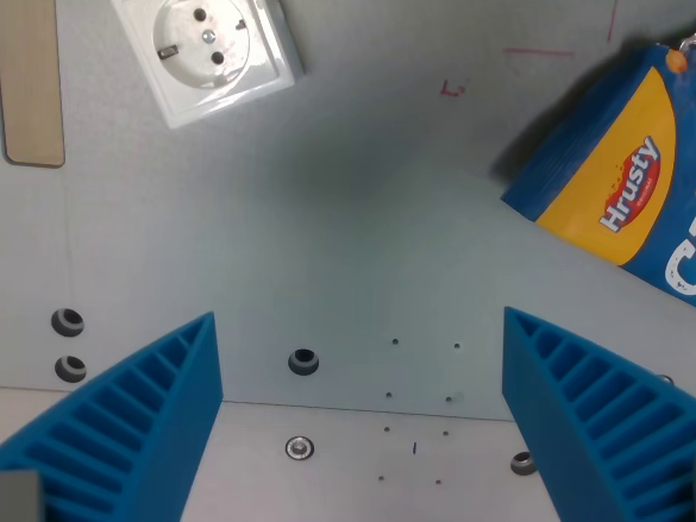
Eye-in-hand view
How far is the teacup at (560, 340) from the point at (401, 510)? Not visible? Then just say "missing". missing
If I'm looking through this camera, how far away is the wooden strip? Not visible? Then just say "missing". The wooden strip sits about 36.8 cm away.
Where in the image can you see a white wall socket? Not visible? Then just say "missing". (207, 44)
